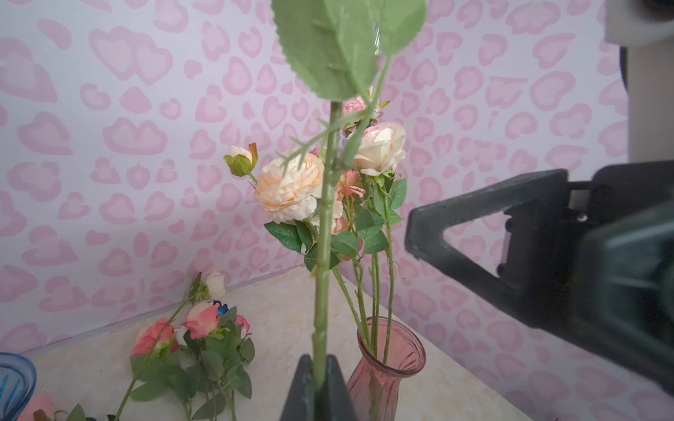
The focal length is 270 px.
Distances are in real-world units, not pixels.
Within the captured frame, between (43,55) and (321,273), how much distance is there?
1.851ft

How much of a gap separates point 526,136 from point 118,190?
0.858 metres

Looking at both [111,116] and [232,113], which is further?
[232,113]

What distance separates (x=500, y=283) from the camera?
0.397 feet

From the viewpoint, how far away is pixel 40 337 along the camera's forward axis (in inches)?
18.09

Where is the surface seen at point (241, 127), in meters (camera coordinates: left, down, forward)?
(0.232, -0.186, 0.628)

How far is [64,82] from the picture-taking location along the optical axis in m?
0.390

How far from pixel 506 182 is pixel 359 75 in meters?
0.081

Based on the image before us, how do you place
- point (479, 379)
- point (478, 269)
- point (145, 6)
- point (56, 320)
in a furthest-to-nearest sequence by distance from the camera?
point (479, 379), point (56, 320), point (145, 6), point (478, 269)

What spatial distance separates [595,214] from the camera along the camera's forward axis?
0.119m

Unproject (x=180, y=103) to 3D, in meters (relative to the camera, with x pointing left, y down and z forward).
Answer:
(0.317, -0.201, 0.519)

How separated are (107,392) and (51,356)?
13.8 centimetres

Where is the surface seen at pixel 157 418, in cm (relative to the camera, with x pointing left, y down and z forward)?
(29.2, 31.5, 40.3)

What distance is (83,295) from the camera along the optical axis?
492mm

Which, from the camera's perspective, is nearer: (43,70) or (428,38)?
(43,70)

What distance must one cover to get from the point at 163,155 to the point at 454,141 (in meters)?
0.693

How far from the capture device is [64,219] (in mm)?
437

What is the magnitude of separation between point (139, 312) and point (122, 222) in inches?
8.63

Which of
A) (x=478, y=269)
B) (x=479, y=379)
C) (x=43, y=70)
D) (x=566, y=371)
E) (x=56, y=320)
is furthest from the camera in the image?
(x=479, y=379)

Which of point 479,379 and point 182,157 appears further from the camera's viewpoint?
point 479,379

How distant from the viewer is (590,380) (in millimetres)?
593

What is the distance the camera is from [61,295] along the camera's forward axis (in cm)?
46.5

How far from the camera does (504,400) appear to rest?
631 millimetres
